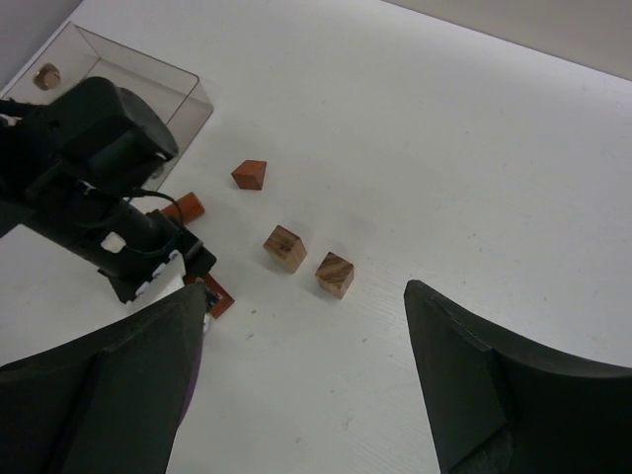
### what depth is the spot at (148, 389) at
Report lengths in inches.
~4.0in

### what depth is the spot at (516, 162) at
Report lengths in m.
~0.480m

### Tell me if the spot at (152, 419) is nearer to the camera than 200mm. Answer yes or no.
yes

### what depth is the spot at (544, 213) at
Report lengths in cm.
~45.6cm

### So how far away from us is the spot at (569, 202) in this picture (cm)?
~45.7cm

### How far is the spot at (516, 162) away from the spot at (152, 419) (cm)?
~49.7cm

